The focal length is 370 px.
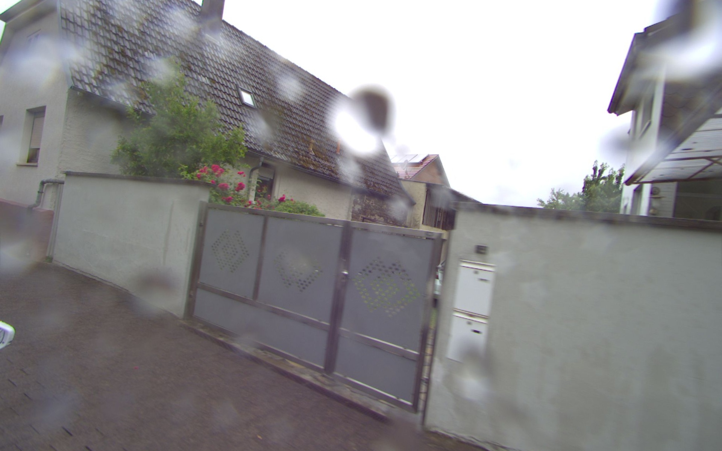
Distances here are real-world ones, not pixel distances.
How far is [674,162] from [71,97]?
36.2 feet

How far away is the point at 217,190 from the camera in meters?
5.58

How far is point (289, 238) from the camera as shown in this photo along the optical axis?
4.22 meters

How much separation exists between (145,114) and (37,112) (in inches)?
128

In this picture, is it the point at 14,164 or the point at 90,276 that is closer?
the point at 90,276

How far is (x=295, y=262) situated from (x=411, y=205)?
14.3 m

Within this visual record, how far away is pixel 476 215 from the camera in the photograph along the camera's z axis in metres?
22.9

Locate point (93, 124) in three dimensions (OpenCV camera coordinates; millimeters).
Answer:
(-5931, -2354, 8180)

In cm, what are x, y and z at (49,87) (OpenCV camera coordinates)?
(-721, -327, 854)

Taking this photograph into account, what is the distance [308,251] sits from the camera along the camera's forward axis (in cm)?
397

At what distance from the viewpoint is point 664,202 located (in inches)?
256

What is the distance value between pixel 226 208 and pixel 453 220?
16.3 metres

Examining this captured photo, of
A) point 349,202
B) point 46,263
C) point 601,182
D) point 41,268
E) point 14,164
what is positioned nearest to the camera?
point 41,268

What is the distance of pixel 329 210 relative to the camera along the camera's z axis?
14.2 metres

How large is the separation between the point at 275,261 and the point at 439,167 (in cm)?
3416

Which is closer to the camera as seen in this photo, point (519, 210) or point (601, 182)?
point (519, 210)

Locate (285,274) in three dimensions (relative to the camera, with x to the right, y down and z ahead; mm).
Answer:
(-879, 426, 4201)

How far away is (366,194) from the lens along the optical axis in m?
15.5

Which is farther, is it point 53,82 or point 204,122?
point 53,82

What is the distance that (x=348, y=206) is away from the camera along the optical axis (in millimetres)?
14937

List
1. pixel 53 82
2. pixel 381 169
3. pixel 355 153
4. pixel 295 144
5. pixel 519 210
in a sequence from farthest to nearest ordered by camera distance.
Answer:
pixel 381 169
pixel 355 153
pixel 295 144
pixel 53 82
pixel 519 210

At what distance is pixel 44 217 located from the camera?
7665 mm

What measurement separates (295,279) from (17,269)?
624cm
